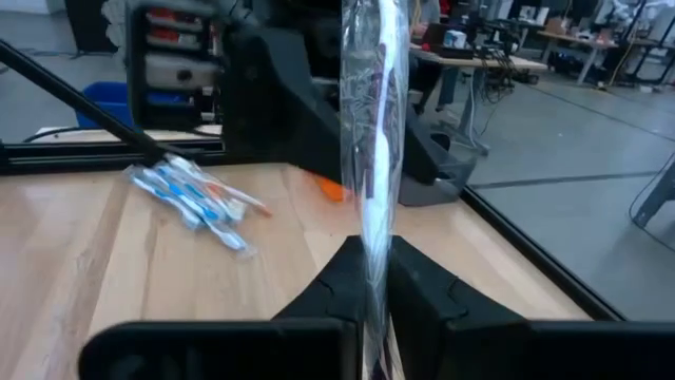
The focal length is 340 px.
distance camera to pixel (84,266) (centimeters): 38.0
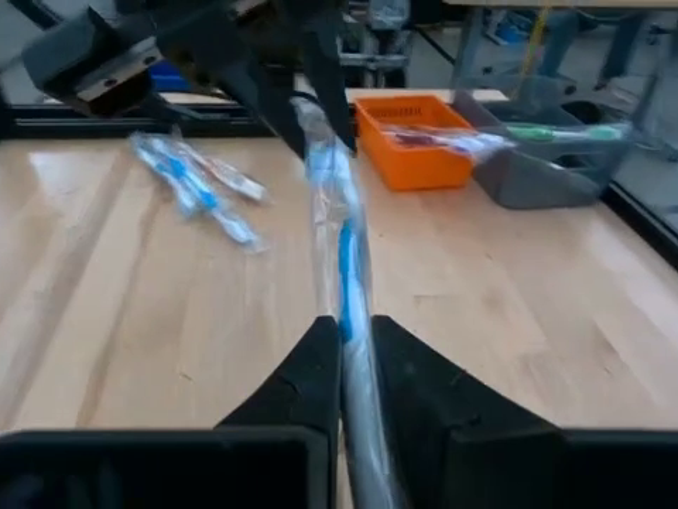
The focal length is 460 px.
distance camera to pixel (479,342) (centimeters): 35.2
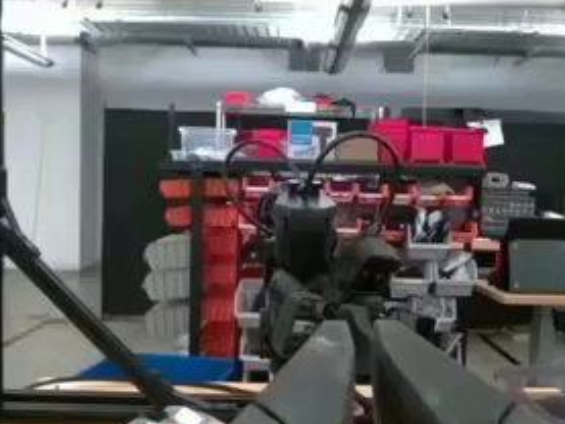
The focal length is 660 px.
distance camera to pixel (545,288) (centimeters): 228.4
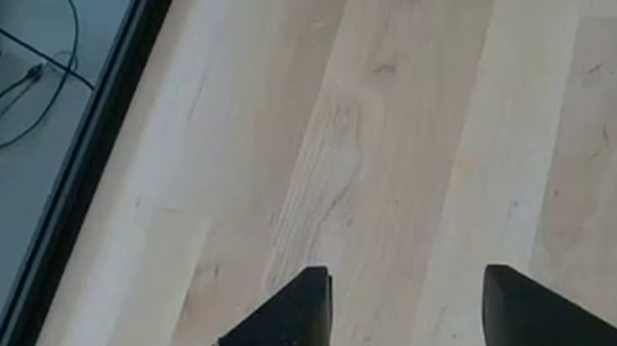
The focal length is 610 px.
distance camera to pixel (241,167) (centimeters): 37.2
